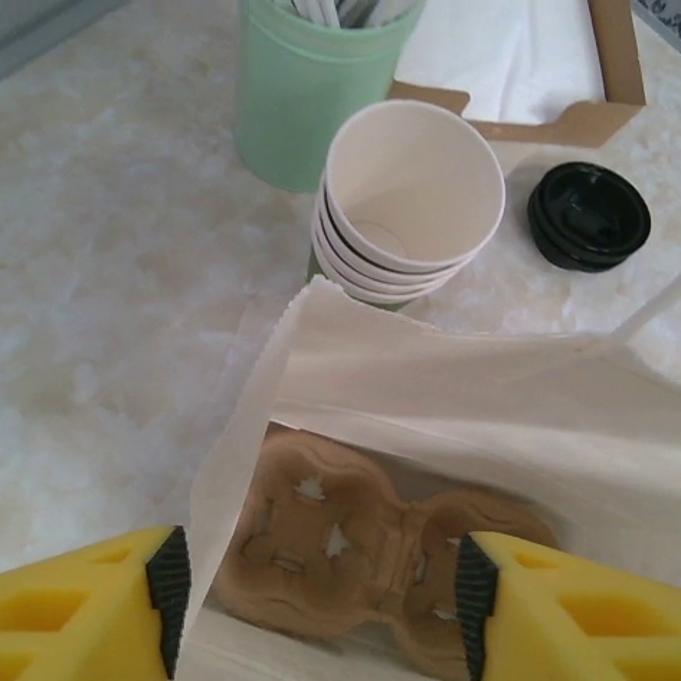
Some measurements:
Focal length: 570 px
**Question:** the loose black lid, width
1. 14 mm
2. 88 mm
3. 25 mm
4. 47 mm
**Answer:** 2

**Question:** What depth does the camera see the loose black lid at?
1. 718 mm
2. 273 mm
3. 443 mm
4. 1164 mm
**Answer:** 3

